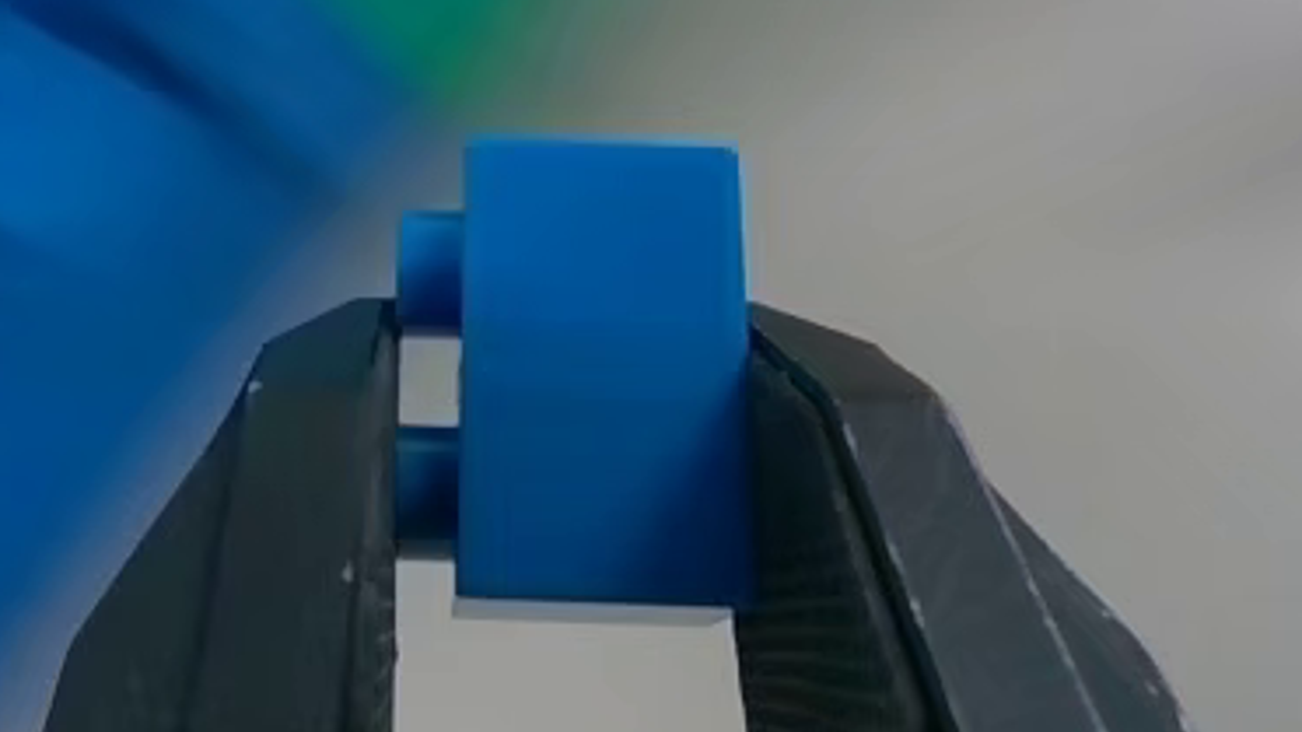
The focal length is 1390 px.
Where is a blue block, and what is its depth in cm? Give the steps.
Location: (603, 250)
Endpoints: (571, 144), (578, 599)
Size in the image = sqrt((578 - 571)^2 + (599 - 144)^2) = 455 px
True size ≈ 2.9 cm
Distance = focal length * true size / size in the image = 1390 * 2.9 / 455 = 8.9 cm
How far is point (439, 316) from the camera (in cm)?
9.0
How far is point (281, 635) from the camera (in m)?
0.06
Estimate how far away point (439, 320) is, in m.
0.09
